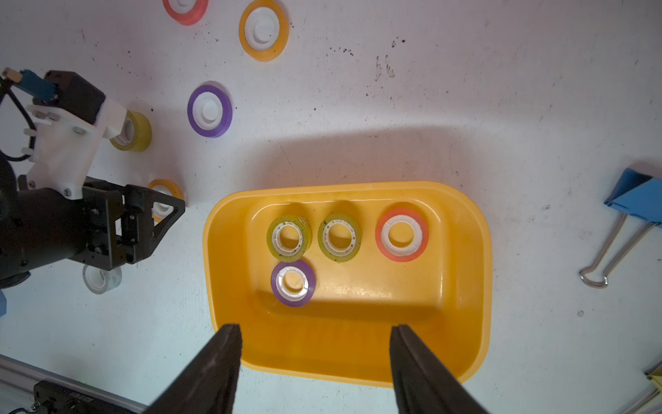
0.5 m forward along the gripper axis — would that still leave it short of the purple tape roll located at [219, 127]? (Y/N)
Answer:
N
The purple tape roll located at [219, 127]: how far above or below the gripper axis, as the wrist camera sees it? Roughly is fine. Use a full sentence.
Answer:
To line the gripper up with the purple tape roll located at [219, 127] in its own frame, it must move 0.05 m up.
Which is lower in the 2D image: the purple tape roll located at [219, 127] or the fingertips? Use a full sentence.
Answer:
In the 2D image, the fingertips appear lower than the purple tape roll located at [219, 127].
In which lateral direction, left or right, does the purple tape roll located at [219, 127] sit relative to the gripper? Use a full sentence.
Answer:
The lateral correction needed for the purple tape roll located at [219, 127] is to the left.
